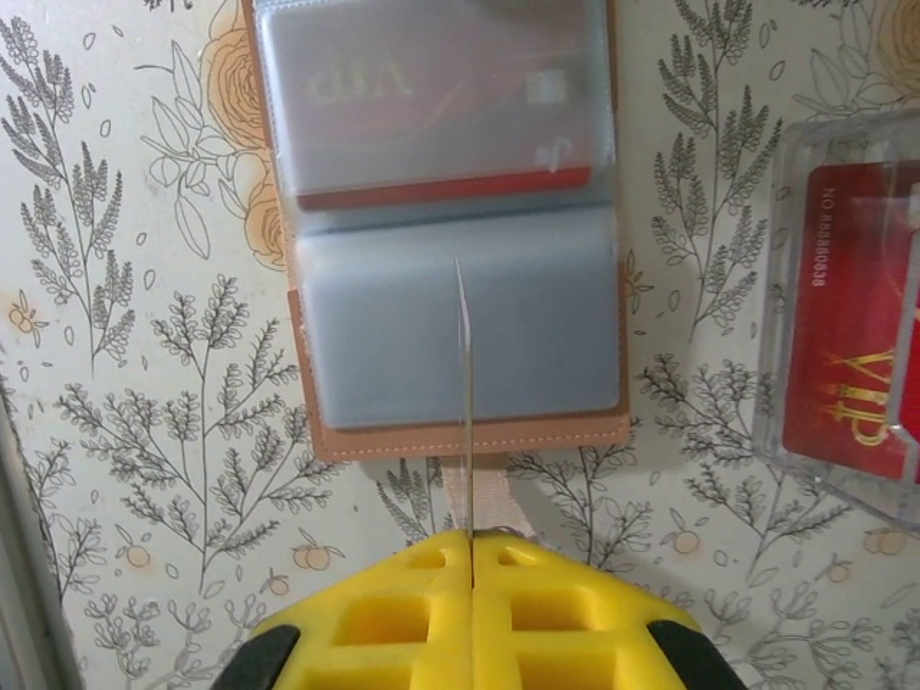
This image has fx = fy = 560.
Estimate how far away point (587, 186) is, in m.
0.159
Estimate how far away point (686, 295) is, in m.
0.176
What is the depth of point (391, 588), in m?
0.071
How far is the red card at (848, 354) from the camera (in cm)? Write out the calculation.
Real size ≈ 8.5 cm
Opposite edges: (844, 464), (857, 165)
Apparent size = √((857 − 844)² + (464 − 165)²) = 299 px
Distance from the camera = focal length × real size ÷ apparent size = 560 × 8.5 ÷ 299 = 15.9 cm
